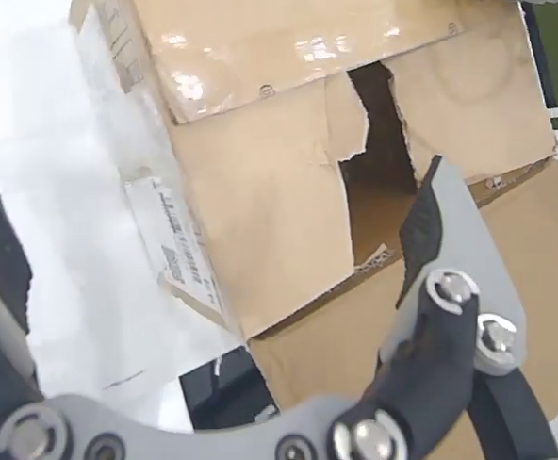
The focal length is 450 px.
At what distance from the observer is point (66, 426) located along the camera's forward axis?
6.4 cm

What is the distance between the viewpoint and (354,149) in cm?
27.7

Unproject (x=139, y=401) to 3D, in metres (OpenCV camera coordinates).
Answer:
(-0.117, 0.144, 0.394)

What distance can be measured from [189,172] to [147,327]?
20.8 cm

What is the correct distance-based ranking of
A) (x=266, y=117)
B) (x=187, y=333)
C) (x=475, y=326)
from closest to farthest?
1. (x=475, y=326)
2. (x=266, y=117)
3. (x=187, y=333)

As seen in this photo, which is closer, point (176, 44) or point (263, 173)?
point (176, 44)

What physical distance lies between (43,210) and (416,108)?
28.7cm

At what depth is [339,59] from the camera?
0.857 feet

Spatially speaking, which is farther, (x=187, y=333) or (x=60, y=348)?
(x=187, y=333)

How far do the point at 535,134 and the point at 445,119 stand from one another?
8.9 cm

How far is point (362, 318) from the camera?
0.289m

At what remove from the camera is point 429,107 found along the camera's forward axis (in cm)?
32.1

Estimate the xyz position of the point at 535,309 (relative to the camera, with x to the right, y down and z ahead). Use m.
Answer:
(0.161, 0.049, 0.322)

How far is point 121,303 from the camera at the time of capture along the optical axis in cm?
37.6

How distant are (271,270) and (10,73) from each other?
0.251m

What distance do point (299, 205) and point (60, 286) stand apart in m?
0.211

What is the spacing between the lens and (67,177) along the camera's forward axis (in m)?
0.340

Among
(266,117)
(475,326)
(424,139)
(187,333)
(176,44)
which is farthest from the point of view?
(187,333)

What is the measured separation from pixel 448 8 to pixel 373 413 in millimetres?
310

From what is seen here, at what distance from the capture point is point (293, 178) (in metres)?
0.258

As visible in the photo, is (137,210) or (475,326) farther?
(137,210)

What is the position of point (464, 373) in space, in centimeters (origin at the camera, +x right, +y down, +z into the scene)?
(2.9, 2.3, 8.2)

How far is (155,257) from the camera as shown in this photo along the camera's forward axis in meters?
0.366
